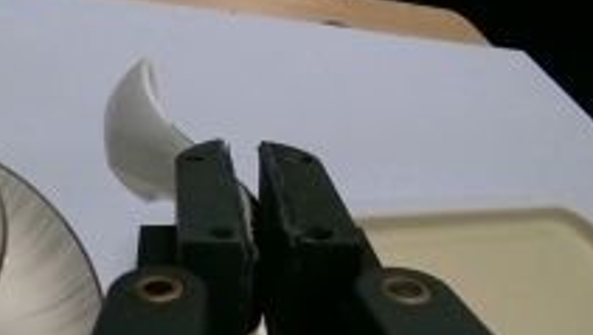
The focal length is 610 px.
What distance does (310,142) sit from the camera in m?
0.427

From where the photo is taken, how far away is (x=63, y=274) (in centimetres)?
23.4

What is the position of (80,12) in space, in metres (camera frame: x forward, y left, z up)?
(0.403, 0.148, 0.107)

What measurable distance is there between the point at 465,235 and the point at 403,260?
0.070m

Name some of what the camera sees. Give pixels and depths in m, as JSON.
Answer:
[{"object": "beige tray", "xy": [543, 285], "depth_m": 0.439}]

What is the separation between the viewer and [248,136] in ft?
1.308

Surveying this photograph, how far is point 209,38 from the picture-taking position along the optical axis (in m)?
0.459

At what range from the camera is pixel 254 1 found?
1.926 ft

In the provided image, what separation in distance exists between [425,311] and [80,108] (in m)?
0.305

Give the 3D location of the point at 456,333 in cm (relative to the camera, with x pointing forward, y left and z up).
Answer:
(6.9, -1.7, -1.8)

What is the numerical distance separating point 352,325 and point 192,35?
400mm

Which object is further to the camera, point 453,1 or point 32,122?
point 453,1

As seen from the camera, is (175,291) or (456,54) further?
(456,54)

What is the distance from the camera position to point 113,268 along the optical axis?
27.6 centimetres

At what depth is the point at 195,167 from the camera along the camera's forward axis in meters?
0.100

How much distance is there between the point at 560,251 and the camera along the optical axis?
0.480 m

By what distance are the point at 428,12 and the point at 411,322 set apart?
733 millimetres

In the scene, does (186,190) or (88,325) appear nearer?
(186,190)
